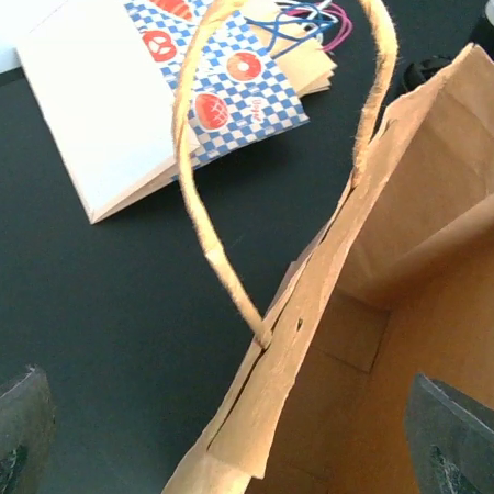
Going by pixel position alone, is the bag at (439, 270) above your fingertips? Yes.
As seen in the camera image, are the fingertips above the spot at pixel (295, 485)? Yes.
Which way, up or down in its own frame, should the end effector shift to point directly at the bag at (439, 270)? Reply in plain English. To aim directly at the bag at (439, 270), the end effector must shift, in its own frame, down.
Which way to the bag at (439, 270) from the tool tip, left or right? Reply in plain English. With respect to the fingers, the bag at (439, 270) is located on the right.
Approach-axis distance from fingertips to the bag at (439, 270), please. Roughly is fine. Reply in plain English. Depth-wise, along the approach, the bag at (439, 270) lies in front of the fingers by 25 cm.
